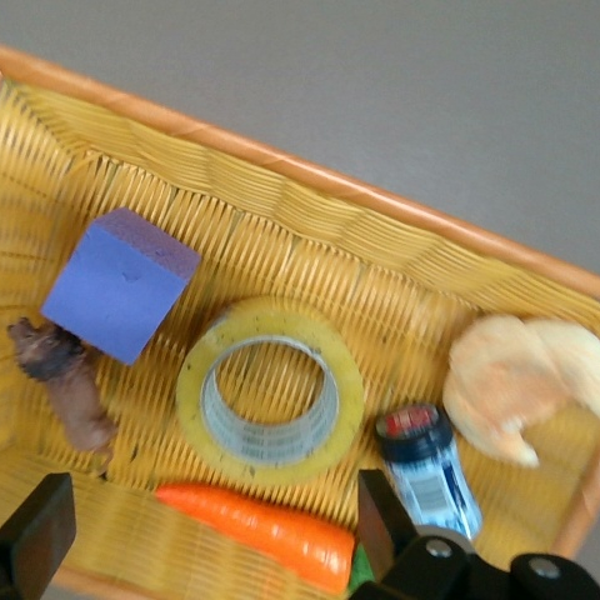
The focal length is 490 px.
Should the gripper move right or left so that it ends up closer to the tape?
right
Which direction, right or left, would a robot push the yellow tray located at (55, 149) to get it to the orange carrot?
right
To reach the orange carrot, which vertical direction in the picture must the yellow tray located at (55, 149) travel?
down
Image-space vertical direction of the yellow tray located at (55, 149) relative to the tape: up or down?
up
